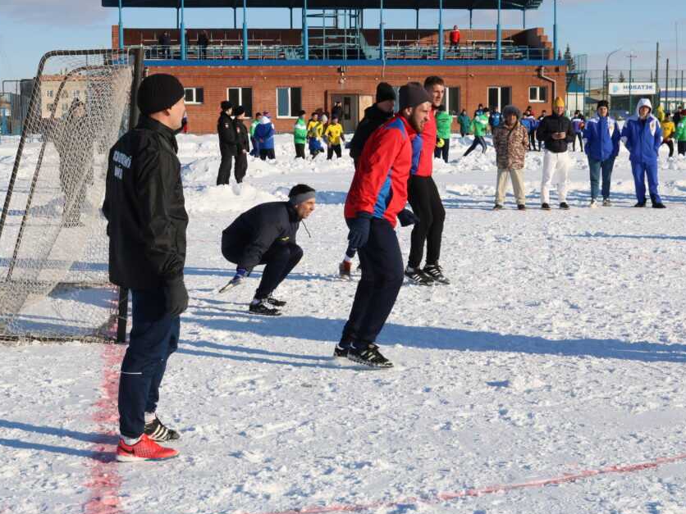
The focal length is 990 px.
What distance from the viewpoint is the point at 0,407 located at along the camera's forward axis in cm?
462

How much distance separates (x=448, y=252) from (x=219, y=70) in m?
36.3

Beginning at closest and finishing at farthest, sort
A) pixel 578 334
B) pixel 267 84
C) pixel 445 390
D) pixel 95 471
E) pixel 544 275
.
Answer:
pixel 95 471 < pixel 445 390 < pixel 578 334 < pixel 544 275 < pixel 267 84

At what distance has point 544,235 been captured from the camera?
36.1 ft

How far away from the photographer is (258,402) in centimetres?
470

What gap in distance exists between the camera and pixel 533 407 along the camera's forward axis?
4.57m

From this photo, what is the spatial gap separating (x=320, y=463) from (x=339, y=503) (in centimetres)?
43

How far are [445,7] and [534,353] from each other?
46.6m

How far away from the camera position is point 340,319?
22.1 ft

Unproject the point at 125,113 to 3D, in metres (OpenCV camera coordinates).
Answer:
(-1.48, -0.98, 6.77)

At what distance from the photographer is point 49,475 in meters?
3.73

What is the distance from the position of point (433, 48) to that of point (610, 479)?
45.6 metres

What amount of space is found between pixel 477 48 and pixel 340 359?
145 feet

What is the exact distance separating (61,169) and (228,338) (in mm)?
1934

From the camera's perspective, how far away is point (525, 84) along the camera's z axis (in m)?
47.0

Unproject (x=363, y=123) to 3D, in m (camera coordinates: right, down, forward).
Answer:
(0.16, -1.01, 7.52)

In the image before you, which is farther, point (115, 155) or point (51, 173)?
point (51, 173)

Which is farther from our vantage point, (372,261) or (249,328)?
(249,328)

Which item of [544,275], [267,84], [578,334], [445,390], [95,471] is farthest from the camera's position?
[267,84]

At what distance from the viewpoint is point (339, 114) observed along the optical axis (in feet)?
96.7

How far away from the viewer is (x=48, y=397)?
4809mm

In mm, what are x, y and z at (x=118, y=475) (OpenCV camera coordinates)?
(-849, 828, 3748)

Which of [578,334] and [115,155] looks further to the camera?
[578,334]
